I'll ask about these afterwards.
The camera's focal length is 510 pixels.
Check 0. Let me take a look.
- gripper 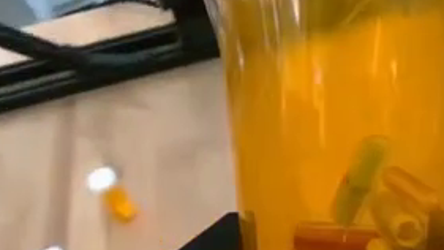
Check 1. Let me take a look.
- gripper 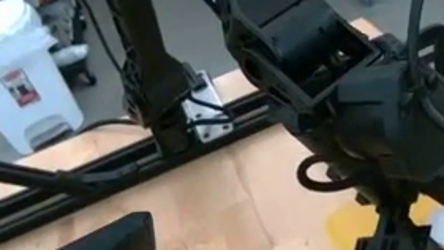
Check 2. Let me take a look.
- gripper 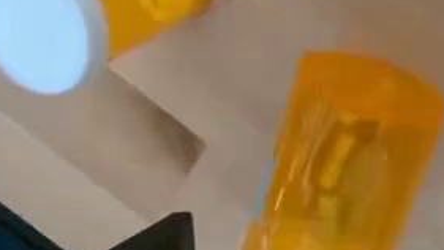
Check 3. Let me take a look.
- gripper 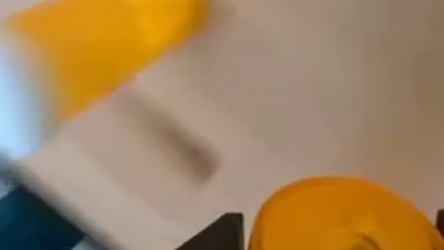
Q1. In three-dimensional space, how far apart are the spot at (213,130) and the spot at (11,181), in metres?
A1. 0.133 meters.

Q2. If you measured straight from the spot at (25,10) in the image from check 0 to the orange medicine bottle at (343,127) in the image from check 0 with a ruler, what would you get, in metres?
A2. 2.648 meters.

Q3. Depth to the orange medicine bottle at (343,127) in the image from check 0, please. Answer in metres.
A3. 0.077 meters.

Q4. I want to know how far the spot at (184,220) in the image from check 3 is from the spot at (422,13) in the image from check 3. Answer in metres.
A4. 0.124 meters.

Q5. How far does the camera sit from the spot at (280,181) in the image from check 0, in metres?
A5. 0.082 meters.

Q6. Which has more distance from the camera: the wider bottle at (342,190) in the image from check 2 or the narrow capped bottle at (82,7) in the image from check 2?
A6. The wider bottle.

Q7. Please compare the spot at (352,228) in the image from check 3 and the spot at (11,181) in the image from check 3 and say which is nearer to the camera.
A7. The spot at (352,228) in the image from check 3.

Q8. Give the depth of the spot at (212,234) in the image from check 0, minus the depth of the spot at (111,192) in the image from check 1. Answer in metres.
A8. -0.659 meters.

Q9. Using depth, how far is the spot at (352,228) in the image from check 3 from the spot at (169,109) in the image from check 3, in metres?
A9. 0.088 meters.

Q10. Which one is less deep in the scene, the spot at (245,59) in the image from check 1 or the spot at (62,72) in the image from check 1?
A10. The spot at (245,59) in the image from check 1.

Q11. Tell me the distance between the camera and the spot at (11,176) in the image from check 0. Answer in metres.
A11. 0.616 meters.

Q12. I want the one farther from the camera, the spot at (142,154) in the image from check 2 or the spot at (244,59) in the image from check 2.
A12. The spot at (142,154) in the image from check 2.

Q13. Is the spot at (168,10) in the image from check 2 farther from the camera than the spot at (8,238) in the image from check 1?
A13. No.

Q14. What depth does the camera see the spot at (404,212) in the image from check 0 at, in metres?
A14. 0.078 meters.

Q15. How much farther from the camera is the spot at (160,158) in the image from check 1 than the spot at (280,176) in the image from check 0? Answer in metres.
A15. 0.676 meters.

